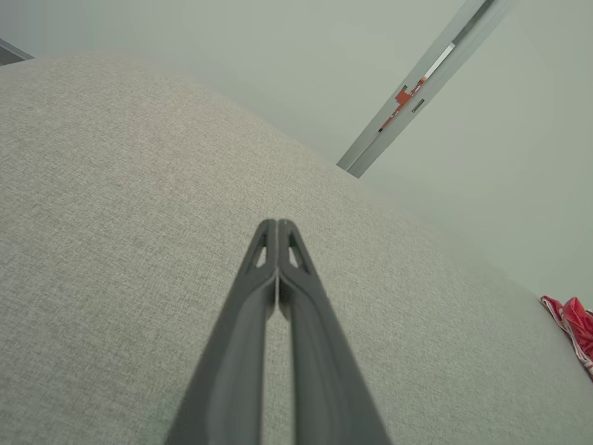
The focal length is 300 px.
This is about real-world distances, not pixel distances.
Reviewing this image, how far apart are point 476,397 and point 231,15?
2.498ft

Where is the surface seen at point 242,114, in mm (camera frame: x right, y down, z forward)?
(-79, -159, 429)

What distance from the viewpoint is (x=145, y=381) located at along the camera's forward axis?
150mm

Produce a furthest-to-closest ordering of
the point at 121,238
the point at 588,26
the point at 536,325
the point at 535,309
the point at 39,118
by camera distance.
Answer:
the point at 588,26 → the point at 535,309 → the point at 536,325 → the point at 39,118 → the point at 121,238

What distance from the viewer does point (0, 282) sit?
0.137 metres

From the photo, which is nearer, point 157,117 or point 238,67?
point 157,117

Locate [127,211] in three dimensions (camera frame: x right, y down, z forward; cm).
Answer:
(-12.0, -0.8, 20.3)

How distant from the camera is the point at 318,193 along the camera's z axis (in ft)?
1.202

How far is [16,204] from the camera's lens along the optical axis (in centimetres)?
16.4

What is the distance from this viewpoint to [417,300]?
328mm

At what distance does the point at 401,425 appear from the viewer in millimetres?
222

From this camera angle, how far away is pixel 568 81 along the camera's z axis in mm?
664

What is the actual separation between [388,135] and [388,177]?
0.119 m

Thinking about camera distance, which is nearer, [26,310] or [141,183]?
[26,310]

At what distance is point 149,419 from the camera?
5.63 inches

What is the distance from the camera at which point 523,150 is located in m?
0.761

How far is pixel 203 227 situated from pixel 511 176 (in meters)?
0.853

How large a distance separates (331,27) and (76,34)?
61.0cm

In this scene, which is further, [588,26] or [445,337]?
[588,26]

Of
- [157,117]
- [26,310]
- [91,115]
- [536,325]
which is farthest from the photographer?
[536,325]

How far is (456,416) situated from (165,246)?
0.874ft

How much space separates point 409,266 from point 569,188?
73.2 centimetres

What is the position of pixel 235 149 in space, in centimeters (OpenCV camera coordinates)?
(-7.0, -8.3, 33.4)
